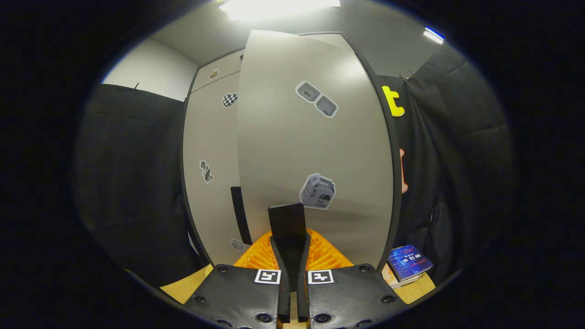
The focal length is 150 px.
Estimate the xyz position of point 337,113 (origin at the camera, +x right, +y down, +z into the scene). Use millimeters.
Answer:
(68, -93, 201)

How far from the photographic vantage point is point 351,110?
20.5 cm

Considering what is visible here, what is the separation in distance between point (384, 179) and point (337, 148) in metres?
0.10

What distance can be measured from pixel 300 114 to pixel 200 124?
27.8 centimetres

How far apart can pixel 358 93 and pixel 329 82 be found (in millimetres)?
56

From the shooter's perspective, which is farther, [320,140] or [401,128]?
[401,128]

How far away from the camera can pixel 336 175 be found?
0.20m

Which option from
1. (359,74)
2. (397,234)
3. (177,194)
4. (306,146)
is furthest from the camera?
(177,194)

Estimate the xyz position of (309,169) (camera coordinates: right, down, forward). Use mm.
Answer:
(21, 3, 191)

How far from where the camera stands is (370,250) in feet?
0.69

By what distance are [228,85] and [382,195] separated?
438mm

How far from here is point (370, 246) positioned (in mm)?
207

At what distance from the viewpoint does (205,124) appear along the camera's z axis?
1.008 ft

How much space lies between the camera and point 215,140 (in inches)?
11.83

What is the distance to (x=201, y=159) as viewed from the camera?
0.31 metres

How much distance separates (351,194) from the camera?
19.9 cm

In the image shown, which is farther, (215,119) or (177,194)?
(177,194)

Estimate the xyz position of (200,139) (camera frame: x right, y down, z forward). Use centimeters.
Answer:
(-23.1, -8.1, 31.0)

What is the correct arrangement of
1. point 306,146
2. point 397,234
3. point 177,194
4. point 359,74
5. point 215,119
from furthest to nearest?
point 177,194
point 397,234
point 215,119
point 359,74
point 306,146

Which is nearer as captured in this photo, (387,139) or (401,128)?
(387,139)

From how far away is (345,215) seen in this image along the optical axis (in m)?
0.20

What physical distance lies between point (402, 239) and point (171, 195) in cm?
173.8

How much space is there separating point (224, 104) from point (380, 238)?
1.552ft
